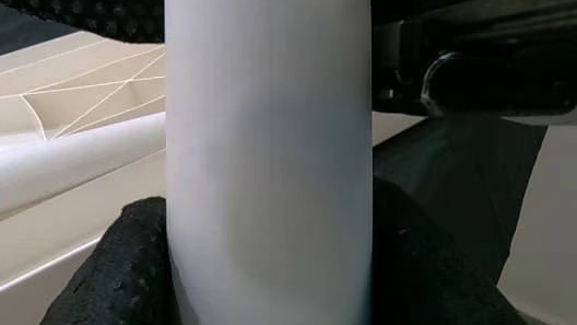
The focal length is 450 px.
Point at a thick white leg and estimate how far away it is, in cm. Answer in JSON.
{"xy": [269, 90], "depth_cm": 6.5}
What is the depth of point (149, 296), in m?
0.065
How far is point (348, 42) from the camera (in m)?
0.067
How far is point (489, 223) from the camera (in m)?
0.303
